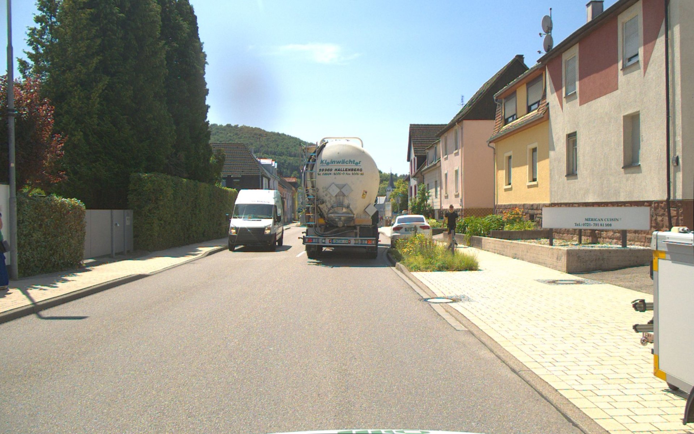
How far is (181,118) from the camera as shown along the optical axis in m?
28.1

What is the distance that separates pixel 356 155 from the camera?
1821 centimetres

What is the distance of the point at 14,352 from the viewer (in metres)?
6.52

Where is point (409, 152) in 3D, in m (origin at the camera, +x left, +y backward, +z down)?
(-6.52, -67.09, -6.66)

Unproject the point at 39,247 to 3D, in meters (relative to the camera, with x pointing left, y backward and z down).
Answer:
(7.04, -13.12, 0.74)

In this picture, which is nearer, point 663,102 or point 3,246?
point 3,246

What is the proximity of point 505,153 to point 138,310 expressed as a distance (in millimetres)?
23479

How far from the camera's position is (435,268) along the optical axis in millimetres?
15419

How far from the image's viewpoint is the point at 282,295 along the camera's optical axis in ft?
36.1

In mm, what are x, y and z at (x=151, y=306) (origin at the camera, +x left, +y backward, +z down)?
(3339, -9708, 1476)

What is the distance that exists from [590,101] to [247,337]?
16.1m

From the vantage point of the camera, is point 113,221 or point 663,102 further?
point 113,221

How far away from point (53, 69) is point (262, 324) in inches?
684

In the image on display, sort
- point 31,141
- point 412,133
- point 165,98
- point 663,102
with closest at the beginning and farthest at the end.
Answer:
1. point 31,141
2. point 663,102
3. point 165,98
4. point 412,133

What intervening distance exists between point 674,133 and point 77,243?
15.4 m

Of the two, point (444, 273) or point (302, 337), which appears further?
point (444, 273)

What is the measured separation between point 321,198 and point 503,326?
10981 mm

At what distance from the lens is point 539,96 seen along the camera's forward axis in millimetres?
24852

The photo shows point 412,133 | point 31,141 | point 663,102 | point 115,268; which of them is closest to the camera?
point 31,141

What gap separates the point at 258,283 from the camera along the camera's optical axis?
1294 cm

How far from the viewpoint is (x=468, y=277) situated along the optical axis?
13487 mm

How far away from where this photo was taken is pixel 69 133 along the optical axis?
2076cm

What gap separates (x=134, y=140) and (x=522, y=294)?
17.7m
